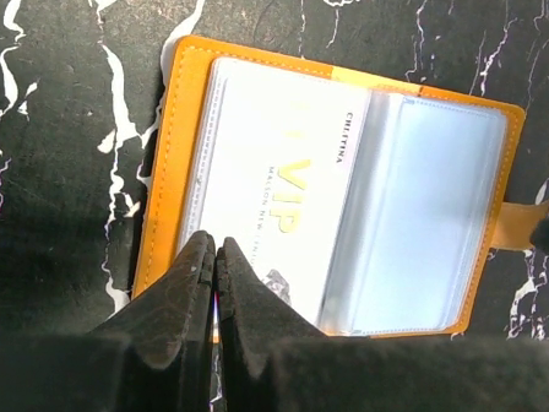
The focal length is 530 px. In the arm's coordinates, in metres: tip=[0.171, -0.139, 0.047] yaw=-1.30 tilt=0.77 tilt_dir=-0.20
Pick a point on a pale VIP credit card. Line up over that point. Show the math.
Pale VIP credit card: pixel (283, 117)
Spot straight below the gripper: (182, 224)
Offset right in the picture ≈ 0.034 m
Offset up in the picture ≈ 0.034 m
Picture right, in the arm's axes = (cos(yaw), sin(yaw)) = (cos(-1.30), sin(-1.30)) = (0.267, -0.964)
Picture up, in the arm's axes = (-sin(yaw), cos(yaw)) = (0.964, 0.267)
Move = offset right * picture right + offset up * picture up = 0.034 * (0.267, -0.964) + 0.034 * (0.964, 0.267) = (0.042, -0.024) m
New position = tip + move = (0.171, -0.139) + (0.042, -0.024) = (0.213, -0.163) m
Distance to move = sqrt(0.042^2 + (-0.024)^2) = 0.048 m
Lined up to begin with (within 0.02 m)? 0.048 >= 0.02, so no
